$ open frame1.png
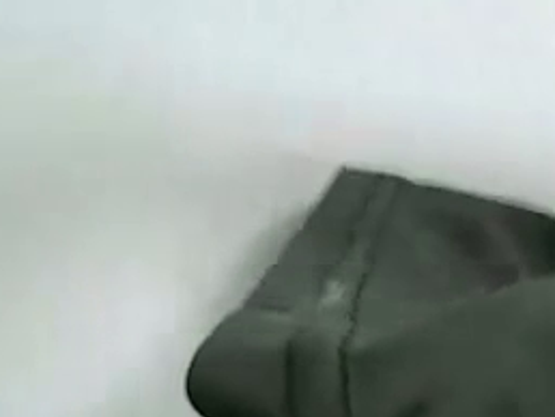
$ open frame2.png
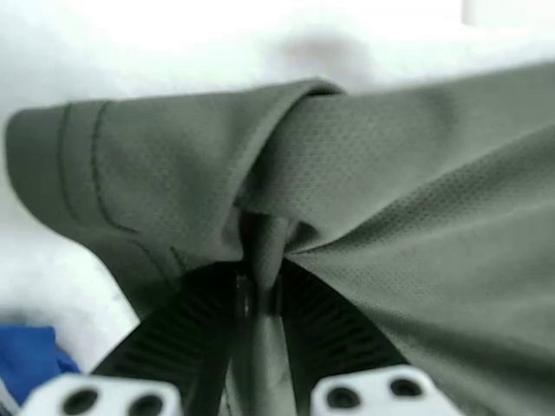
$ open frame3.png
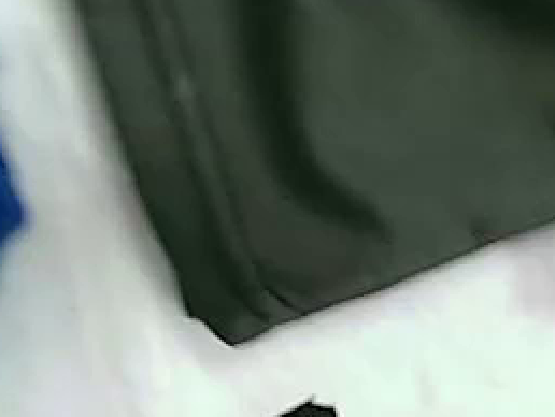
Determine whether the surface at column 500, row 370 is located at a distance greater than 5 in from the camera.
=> Yep.
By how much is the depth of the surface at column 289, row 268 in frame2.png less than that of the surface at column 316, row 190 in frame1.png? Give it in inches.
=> 6.7 in.
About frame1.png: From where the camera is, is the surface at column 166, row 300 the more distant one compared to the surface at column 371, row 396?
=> Yep.
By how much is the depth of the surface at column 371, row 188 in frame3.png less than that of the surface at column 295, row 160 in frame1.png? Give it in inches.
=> 3.6 in.
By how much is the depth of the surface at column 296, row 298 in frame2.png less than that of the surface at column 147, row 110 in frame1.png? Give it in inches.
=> 7.7 in.
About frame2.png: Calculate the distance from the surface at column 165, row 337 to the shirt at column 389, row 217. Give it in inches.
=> 2.8 in.
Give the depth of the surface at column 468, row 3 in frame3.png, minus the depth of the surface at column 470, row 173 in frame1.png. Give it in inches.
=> -3.2 in.
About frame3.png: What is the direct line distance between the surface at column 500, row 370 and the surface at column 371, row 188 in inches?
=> 2.1 in.
